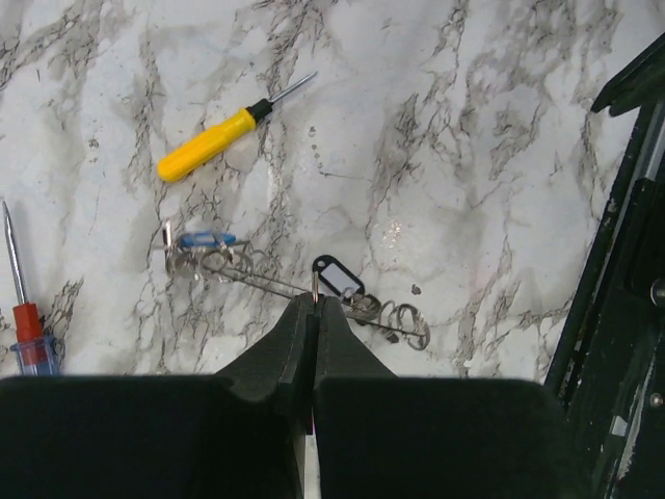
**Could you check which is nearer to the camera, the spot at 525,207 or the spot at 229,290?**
spot at 229,290

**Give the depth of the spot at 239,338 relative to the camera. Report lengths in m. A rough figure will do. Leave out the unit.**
0.31

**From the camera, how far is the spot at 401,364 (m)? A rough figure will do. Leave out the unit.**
0.33

